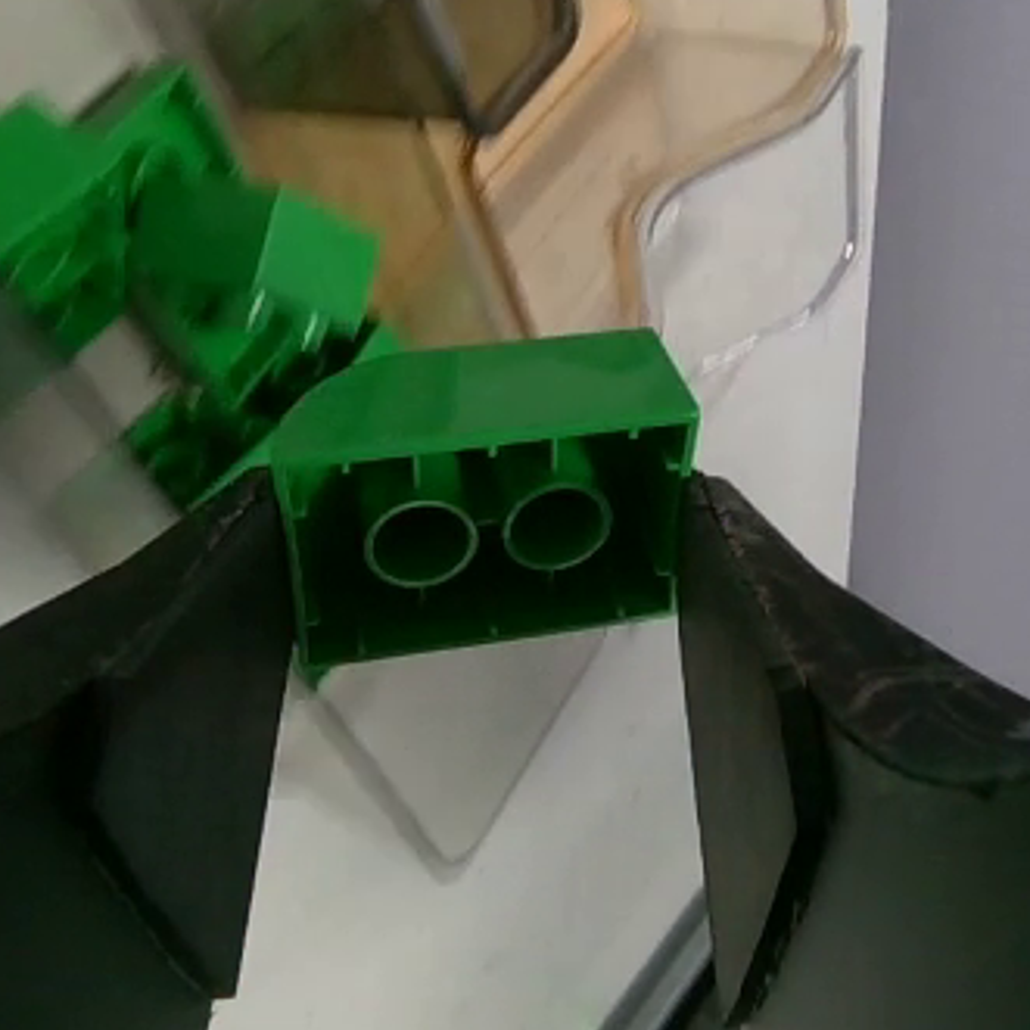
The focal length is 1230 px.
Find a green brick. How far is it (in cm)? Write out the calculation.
Location: (474, 493)
Opposite edges: (470, 349), (514, 635)
Size in pixels = √((514 - 470)² + (635 - 349)²) = 289 px
Actual size ≈ 3.5 cm
Depth = focal length × actual size / size in pixels = 1230 × 3.5 / 289 = 14.9 cm
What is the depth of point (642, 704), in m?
0.488
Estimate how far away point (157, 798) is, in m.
0.088
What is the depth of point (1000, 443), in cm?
66.3
